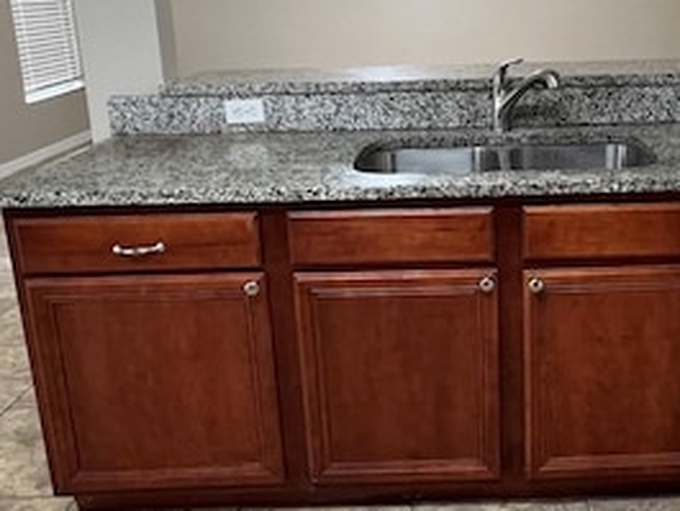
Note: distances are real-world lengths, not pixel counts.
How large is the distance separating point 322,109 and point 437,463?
103 cm

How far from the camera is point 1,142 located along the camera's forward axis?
237 inches

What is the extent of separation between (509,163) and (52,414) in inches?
51.3

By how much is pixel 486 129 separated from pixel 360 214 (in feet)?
2.05

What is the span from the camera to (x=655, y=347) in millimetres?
1762

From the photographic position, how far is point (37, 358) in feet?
6.71

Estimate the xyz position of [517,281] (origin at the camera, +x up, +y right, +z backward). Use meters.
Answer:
(-0.06, 0.42, -1.77)

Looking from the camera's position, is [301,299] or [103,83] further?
[103,83]

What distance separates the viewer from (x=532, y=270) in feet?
5.72

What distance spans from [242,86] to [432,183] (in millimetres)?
859

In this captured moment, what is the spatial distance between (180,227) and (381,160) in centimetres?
58

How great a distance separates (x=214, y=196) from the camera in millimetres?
1792

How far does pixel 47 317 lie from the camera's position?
200 centimetres

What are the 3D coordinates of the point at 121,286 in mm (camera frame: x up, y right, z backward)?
(-56, -476, -1938)

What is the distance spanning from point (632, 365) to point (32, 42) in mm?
5683

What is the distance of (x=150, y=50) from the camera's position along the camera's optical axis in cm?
232

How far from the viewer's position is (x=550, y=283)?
1740 millimetres

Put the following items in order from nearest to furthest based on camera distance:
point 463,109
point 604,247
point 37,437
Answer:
point 604,247 < point 463,109 < point 37,437

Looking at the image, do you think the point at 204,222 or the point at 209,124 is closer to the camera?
the point at 204,222

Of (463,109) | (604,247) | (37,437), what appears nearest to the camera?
(604,247)

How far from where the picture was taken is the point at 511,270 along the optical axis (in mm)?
1761

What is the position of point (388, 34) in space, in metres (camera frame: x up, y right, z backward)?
(1.90, 0.43, -6.47)
